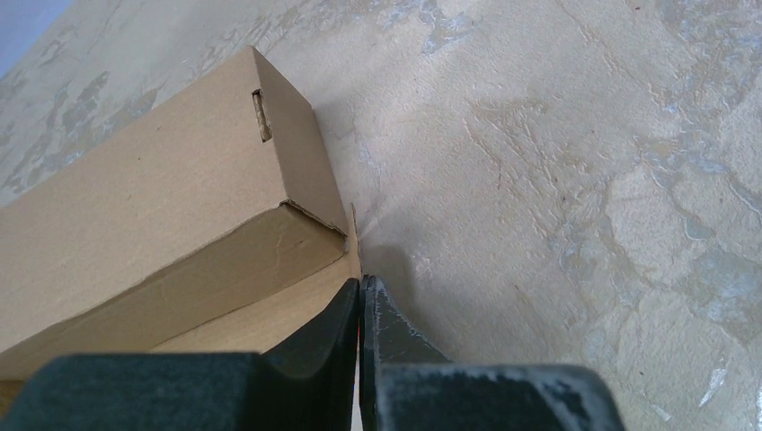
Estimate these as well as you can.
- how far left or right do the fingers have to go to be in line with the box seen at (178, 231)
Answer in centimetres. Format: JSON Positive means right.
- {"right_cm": -7.5}
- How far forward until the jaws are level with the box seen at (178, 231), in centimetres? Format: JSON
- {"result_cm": 1.7}
